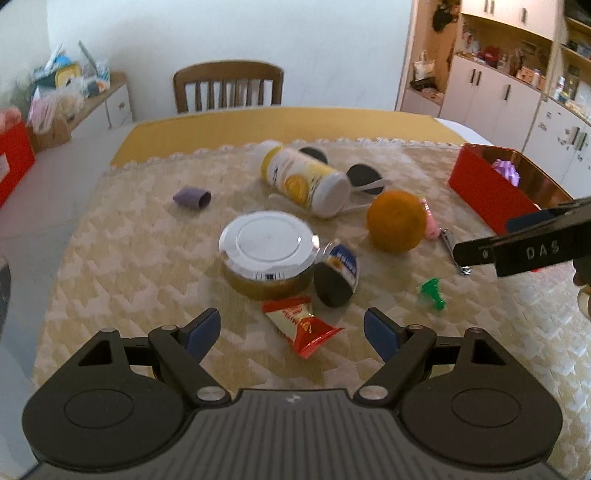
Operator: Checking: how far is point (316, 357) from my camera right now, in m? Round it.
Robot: approx. 0.16 m
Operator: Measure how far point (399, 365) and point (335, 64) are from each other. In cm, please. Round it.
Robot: approx. 129 cm
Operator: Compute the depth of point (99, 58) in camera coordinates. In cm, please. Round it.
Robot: approx. 70 cm
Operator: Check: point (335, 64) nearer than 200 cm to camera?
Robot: yes
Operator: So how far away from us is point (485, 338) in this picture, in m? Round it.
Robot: approx. 0.08 m
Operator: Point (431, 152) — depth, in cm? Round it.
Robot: approx. 40 cm
